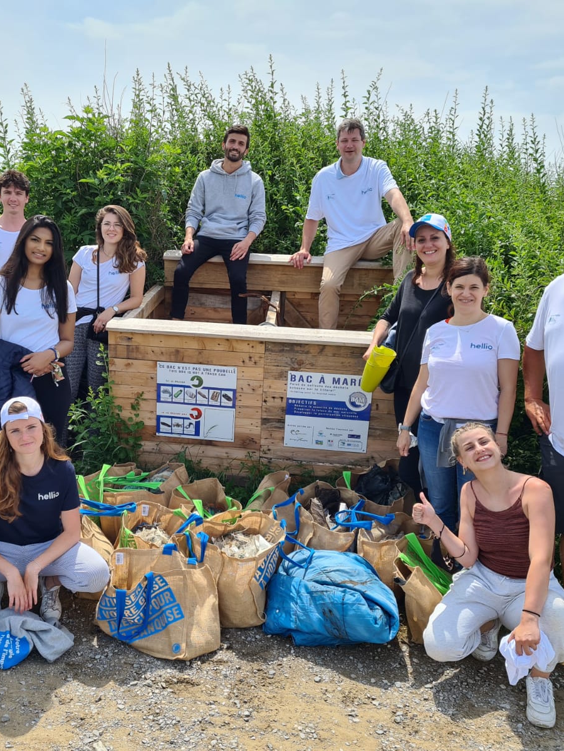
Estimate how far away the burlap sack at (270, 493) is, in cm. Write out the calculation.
Endpoints: (286, 471), (259, 511)
Physical span ≈ 33.0 cm
Apparent span = √((286 − 259)² + (511 − 471)²) = 48 px
Focal length ≈ 700 px
Depth = focal length × physical span / apparent span = 700 × 33.0 / 48 = 481.2 cm
